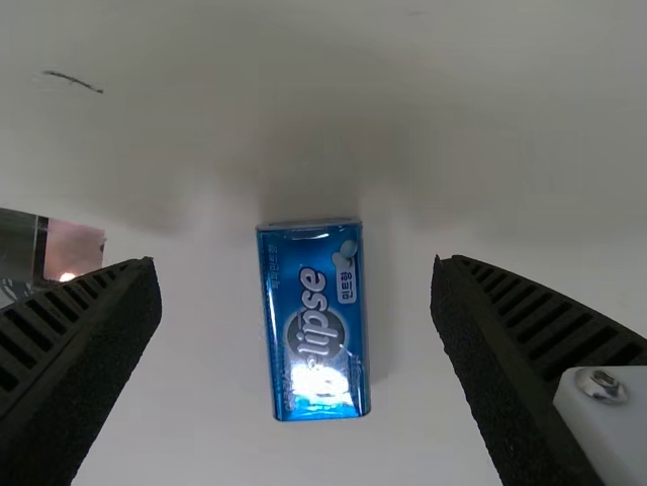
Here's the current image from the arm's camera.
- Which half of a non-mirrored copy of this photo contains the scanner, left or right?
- Left.
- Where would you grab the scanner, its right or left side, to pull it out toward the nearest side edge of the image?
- Left.
